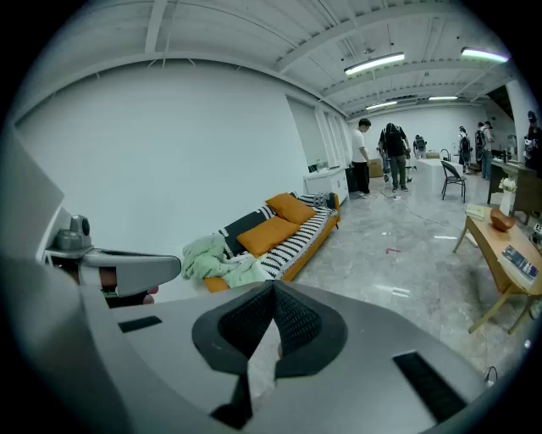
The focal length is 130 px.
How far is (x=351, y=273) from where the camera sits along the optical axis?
1.013 m

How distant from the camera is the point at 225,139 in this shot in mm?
1215

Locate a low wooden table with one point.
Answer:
(500, 245)

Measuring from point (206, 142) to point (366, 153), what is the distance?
8.493 feet

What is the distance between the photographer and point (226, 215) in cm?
127.4

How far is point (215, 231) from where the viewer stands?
1.193 m

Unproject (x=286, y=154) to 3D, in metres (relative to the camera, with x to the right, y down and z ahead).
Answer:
(0.187, -0.965, 1.862)

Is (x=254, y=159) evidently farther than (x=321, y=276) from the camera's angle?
Yes

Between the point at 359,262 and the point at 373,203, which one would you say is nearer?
the point at 359,262

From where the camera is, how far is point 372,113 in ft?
11.061

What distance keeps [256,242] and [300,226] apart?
1.502ft

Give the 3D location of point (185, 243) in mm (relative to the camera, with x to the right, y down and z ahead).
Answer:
(-800, 242, 1007)

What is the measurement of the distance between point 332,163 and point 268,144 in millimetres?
2446

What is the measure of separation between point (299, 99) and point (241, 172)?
101.20 inches

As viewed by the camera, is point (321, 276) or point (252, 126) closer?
point (321, 276)

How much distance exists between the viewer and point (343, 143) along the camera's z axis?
3946mm

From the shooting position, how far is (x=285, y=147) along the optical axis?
6.070 ft

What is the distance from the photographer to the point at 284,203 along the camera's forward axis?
1471mm
